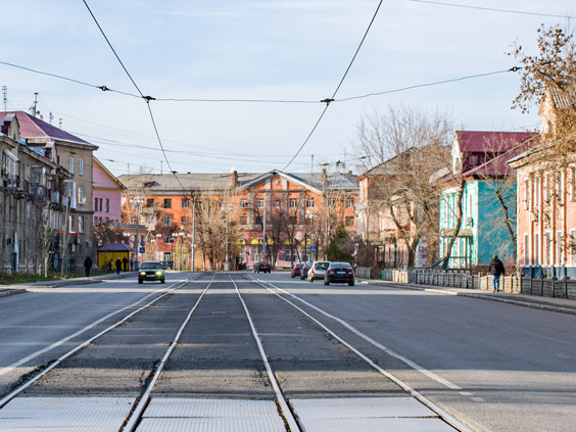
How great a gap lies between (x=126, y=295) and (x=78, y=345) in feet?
82.4

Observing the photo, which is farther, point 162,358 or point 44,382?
point 162,358

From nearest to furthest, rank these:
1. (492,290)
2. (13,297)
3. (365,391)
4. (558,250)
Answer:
(365,391) < (13,297) < (492,290) < (558,250)

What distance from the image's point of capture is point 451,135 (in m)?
79.1

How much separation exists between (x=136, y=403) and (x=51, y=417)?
4.08 ft

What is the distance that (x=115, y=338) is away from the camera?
20171 millimetres

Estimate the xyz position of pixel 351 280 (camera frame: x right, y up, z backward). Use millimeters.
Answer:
(3957, -4052, -68197)

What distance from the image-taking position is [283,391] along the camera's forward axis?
1258 centimetres

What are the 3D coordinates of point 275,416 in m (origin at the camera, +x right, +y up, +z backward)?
(-0.13, -1.98, -10.61)

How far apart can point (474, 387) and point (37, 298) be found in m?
29.4

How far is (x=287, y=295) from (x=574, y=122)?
13187 mm

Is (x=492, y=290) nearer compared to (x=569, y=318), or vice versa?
(x=569, y=318)

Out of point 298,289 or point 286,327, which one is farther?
point 298,289

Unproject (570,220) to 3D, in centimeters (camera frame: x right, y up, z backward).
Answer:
(1599, -22, -6307)

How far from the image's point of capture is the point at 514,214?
77353mm

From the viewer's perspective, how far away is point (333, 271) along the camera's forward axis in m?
67.8

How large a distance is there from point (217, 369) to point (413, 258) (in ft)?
210

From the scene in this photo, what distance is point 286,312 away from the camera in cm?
3084

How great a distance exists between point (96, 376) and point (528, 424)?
5905mm

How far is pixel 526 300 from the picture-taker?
4034 centimetres

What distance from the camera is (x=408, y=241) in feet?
247

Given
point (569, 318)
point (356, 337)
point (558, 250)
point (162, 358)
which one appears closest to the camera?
point (162, 358)

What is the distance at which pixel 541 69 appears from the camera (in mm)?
41161
